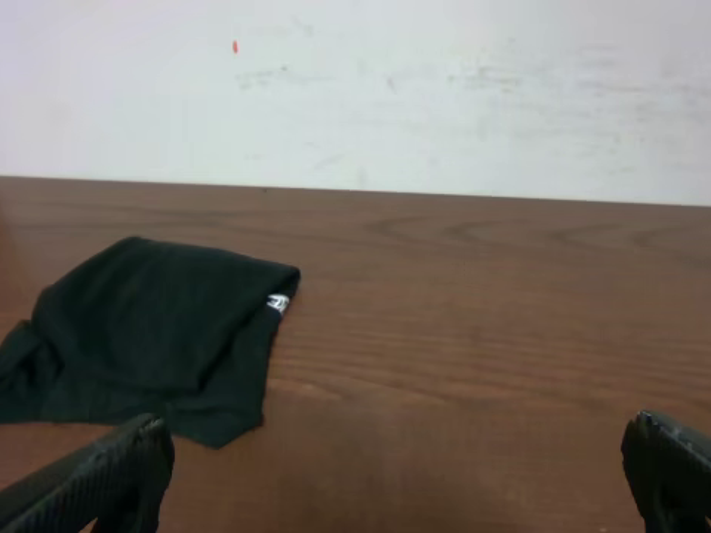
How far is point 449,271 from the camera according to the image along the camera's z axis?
45.2cm

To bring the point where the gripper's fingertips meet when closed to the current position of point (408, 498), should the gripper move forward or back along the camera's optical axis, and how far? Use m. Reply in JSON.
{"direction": "forward", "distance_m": 0.163}

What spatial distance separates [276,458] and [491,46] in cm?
45.1

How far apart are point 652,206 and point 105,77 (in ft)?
2.203

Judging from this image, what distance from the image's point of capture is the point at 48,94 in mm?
592

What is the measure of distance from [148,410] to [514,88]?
0.469m

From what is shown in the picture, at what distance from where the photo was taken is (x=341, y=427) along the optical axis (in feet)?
0.987

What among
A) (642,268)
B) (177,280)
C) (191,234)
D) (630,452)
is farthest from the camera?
(191,234)

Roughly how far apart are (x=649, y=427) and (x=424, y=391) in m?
0.247

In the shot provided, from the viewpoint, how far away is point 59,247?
49.9cm

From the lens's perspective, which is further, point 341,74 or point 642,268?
point 341,74

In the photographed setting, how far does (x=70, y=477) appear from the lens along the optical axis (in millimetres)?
70

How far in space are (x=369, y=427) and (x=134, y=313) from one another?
0.189 meters

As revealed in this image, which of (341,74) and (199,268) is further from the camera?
(341,74)

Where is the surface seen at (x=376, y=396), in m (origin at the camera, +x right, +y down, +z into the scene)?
(0.015, 0.087, 0.323)

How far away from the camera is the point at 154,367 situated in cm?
32.2

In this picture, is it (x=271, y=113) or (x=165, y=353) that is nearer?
(x=165, y=353)

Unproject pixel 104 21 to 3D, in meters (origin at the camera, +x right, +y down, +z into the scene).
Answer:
(-0.266, -0.262, 0.537)

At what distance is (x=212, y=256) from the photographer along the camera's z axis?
16.59 inches

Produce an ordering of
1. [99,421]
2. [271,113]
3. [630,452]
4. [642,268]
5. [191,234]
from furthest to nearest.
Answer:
[271,113] → [191,234] → [642,268] → [99,421] → [630,452]

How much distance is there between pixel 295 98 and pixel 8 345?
36.2 centimetres

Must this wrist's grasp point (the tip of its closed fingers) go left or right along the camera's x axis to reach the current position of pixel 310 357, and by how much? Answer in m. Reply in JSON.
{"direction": "left", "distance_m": 0.040}

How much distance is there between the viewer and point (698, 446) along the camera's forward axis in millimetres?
73

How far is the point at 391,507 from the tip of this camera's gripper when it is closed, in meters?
0.186

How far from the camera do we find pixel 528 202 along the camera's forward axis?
584mm

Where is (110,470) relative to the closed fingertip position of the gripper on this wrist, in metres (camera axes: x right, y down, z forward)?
(-0.046, -0.002, -0.016)

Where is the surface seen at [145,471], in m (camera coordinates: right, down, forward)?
(-0.037, 0.037, 0.089)
